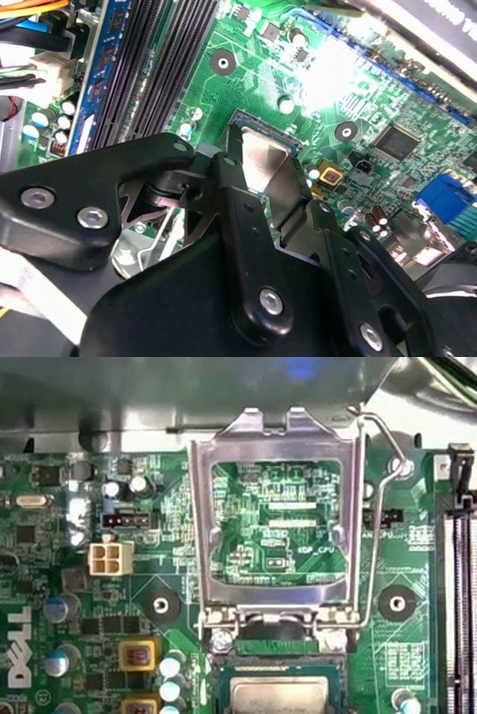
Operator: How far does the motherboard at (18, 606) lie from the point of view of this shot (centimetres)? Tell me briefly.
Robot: The camera is separated from the motherboard at (18, 606) by 17.6 centimeters.
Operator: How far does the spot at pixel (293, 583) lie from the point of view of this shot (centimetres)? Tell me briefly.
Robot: The camera is separated from the spot at pixel (293, 583) by 16.9 centimeters.
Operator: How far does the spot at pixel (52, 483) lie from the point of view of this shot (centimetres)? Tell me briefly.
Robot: The camera is separated from the spot at pixel (52, 483) by 17.5 centimeters.
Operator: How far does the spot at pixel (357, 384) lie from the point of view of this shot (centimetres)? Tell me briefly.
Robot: The camera is separated from the spot at pixel (357, 384) by 12.8 centimeters.
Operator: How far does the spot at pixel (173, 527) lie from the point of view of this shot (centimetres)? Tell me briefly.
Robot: The camera is separated from the spot at pixel (173, 527) by 17.3 centimeters.
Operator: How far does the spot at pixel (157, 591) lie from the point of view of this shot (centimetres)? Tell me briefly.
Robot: The camera is separated from the spot at pixel (157, 591) by 17.3 centimeters.
